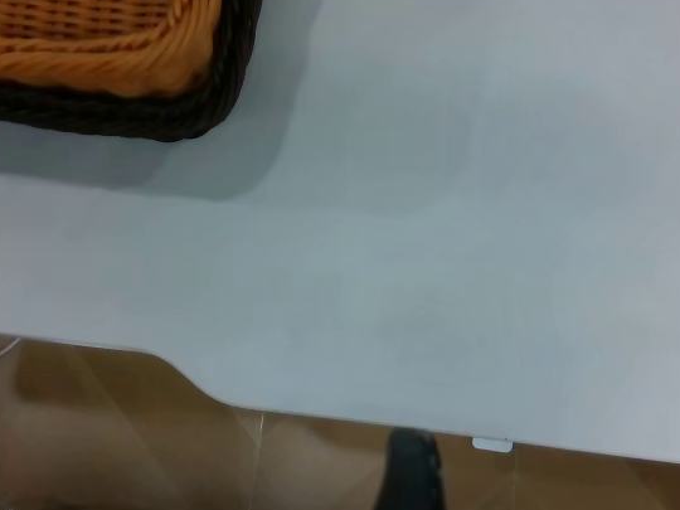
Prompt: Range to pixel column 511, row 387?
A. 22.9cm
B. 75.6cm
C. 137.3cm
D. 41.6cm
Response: D. 41.6cm

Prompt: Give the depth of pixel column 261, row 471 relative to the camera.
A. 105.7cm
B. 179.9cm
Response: A. 105.7cm

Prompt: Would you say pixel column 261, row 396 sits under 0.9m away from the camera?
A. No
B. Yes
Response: B. Yes

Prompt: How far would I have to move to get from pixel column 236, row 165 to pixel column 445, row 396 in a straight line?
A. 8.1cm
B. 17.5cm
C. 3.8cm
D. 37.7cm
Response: B. 17.5cm

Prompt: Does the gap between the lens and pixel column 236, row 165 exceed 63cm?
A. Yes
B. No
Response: B. No

